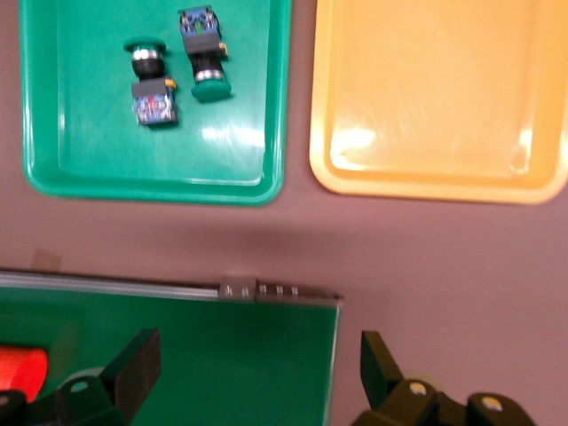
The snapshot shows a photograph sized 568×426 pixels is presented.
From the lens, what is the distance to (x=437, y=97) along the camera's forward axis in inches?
14.11

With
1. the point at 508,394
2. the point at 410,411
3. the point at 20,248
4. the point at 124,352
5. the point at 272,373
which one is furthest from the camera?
the point at 508,394

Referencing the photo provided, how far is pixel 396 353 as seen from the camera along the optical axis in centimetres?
38.6

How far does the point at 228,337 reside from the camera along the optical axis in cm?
30.6

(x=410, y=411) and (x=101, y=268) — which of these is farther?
(x=101, y=268)

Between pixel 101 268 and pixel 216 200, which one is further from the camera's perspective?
pixel 101 268

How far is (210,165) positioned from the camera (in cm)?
35.9

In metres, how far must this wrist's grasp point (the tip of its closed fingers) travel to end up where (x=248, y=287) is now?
0.17

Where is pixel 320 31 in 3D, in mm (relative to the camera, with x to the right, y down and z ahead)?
(33, -173, 322)

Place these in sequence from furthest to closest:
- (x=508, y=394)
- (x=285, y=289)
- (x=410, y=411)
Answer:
(x=508, y=394) > (x=285, y=289) > (x=410, y=411)

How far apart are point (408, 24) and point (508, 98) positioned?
0.13 metres

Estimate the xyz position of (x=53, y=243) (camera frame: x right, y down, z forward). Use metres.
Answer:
(-0.248, 0.031, 0.362)

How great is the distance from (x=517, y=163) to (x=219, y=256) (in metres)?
0.34

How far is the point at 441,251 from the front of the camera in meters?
0.38

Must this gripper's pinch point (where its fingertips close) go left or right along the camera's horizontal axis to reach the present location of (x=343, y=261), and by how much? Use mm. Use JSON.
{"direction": "right", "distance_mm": 73}

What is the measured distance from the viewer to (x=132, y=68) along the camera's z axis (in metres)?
0.35

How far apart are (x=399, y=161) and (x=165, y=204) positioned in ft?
0.83

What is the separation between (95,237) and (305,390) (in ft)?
0.87

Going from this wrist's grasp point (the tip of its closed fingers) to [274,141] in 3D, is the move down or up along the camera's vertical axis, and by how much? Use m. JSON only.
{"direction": "up", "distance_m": 0.132}

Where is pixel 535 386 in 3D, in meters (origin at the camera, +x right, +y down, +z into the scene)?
(0.288, 0.199, 0.394)

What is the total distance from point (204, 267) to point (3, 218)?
216 mm

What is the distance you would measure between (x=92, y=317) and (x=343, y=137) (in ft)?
0.96

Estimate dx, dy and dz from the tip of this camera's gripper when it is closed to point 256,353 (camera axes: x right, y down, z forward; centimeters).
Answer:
(-1.6, 6.6, 14.5)

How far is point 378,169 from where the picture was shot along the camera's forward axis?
0.36m

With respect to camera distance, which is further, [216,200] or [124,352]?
[216,200]

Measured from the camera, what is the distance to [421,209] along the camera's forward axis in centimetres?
37.0

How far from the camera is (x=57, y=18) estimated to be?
34.0 cm
